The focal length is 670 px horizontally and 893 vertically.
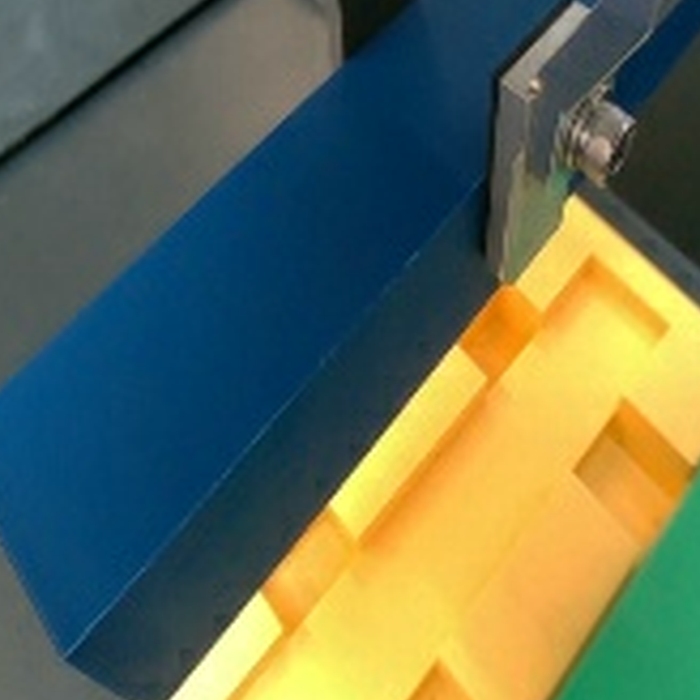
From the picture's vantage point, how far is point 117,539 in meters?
0.11

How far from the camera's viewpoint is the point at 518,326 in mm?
280

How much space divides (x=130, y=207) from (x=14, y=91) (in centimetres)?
9.1

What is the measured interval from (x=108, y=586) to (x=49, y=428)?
1.00 inches

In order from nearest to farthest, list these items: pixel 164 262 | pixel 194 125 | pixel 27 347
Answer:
1. pixel 164 262
2. pixel 27 347
3. pixel 194 125

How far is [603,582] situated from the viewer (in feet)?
0.74

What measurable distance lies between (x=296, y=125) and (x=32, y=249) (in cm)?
28.4

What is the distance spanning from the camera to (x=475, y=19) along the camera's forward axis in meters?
0.15

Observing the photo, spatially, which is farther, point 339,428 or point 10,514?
point 339,428

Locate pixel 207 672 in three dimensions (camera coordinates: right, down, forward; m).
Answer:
(-0.048, 0.082, 0.235)

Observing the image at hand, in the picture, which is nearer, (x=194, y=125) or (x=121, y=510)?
(x=121, y=510)

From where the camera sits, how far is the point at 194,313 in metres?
0.12

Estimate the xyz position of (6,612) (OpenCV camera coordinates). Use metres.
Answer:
(-0.145, 0.083, 0.298)

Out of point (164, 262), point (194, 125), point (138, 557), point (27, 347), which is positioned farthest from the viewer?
point (194, 125)

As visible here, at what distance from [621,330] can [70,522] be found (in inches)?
8.99

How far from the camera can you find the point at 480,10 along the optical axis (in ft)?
0.50

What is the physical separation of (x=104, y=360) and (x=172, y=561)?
3.1cm

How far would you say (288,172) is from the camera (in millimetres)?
138

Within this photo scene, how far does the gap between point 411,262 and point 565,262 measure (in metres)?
0.17

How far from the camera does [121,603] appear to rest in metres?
0.11

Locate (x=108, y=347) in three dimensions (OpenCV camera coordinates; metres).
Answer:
(-0.043, 0.000, 0.124)

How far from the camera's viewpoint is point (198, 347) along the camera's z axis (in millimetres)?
122

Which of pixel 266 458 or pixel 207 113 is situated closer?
pixel 266 458
